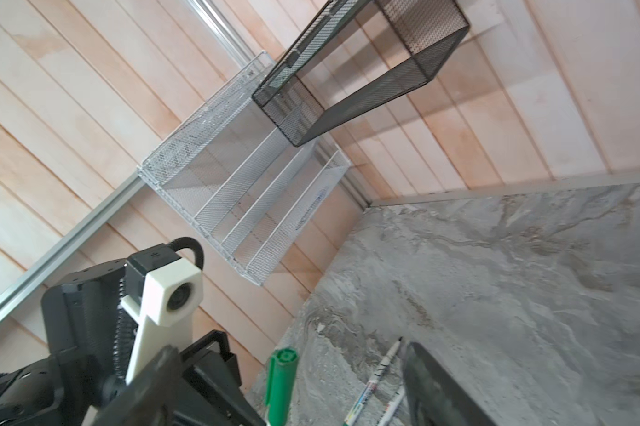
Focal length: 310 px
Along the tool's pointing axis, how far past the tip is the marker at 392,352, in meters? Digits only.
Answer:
0.234
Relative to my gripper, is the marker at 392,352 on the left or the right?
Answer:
right
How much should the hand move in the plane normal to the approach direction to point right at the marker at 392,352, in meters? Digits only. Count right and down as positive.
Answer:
[0.139, 0.307]
